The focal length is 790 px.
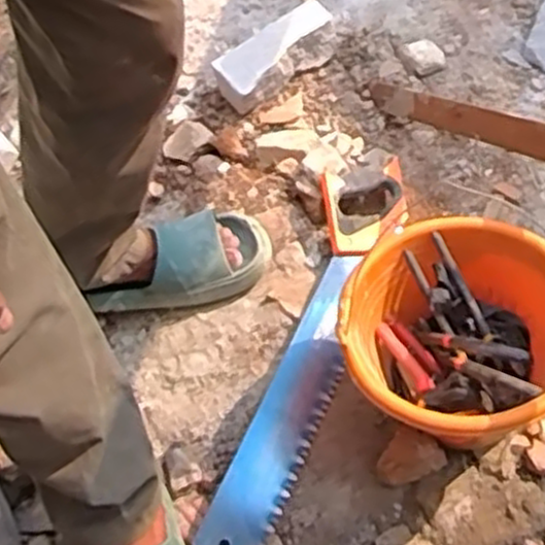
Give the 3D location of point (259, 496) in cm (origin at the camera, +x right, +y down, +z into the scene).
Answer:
(-1.3, 24.5, 89.7)

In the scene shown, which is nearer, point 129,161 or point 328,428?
point 129,161

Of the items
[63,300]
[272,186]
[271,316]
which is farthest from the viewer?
[272,186]

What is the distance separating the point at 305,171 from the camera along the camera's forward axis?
1.101 m

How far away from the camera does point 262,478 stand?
0.906 m

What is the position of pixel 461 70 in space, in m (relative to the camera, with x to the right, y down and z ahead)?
(0.303, -0.325, 1.240)

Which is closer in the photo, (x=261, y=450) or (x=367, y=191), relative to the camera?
(x=261, y=450)

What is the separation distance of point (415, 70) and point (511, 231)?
49.4cm

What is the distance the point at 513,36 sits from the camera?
50.54 inches

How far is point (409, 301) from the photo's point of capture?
92.9 cm

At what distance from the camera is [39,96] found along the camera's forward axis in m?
0.754

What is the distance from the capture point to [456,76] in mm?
1231

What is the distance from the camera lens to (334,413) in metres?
0.938

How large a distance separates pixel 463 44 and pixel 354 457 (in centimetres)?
72.6

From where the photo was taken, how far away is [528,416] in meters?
0.728

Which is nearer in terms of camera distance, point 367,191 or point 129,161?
point 129,161

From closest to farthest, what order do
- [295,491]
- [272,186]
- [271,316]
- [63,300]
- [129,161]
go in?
[63,300], [129,161], [295,491], [271,316], [272,186]

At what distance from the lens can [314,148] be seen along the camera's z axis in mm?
1120

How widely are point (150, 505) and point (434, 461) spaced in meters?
0.297

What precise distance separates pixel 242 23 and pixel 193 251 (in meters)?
0.531

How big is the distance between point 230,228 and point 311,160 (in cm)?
14.7

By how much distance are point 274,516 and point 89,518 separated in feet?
0.655

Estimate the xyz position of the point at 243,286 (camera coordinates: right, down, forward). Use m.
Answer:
(-0.036, 0.018, 1.038)
